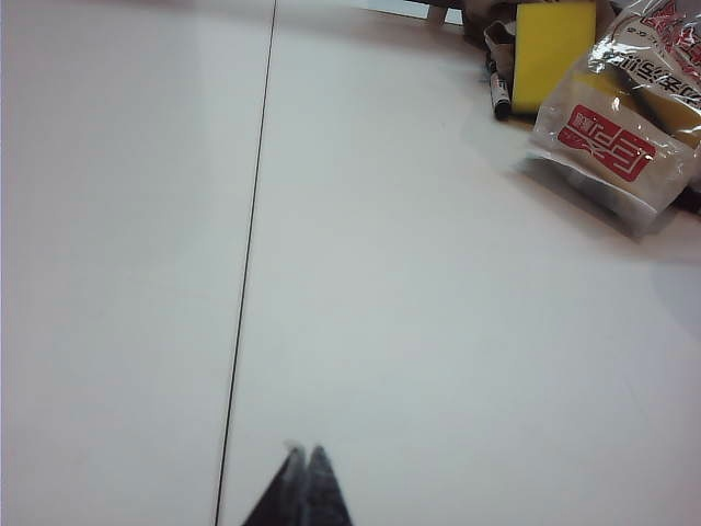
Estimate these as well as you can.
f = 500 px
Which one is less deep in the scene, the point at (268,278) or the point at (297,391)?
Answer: It's the point at (297,391).
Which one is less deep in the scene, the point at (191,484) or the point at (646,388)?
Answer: It's the point at (191,484).
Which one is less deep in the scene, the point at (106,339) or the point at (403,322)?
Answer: It's the point at (106,339).
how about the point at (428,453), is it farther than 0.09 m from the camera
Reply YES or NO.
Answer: YES
